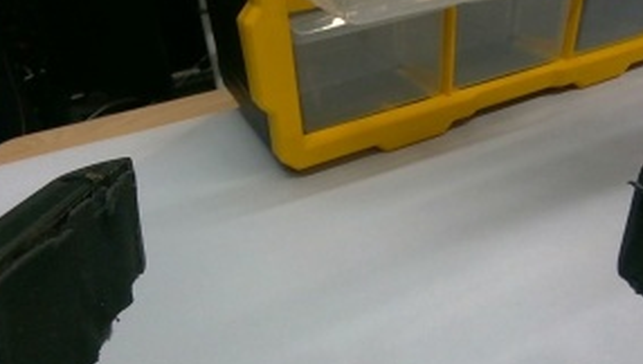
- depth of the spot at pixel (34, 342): 0.06 m.
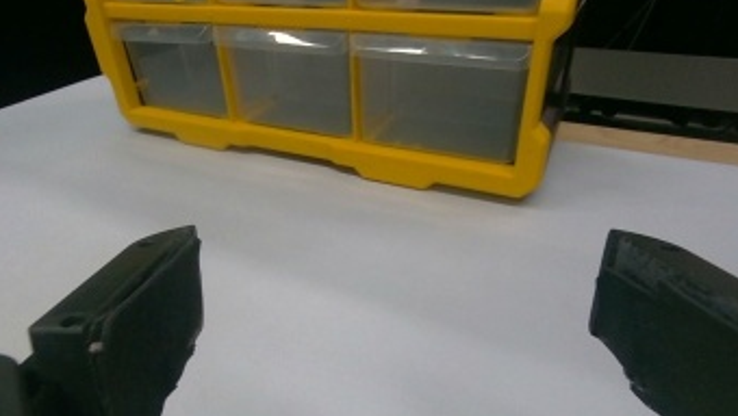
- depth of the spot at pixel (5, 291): 0.27 m.
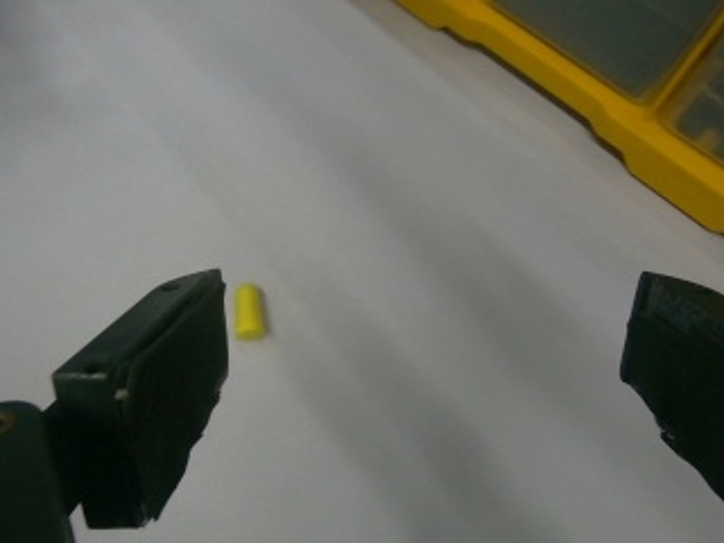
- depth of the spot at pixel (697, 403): 0.08 m.
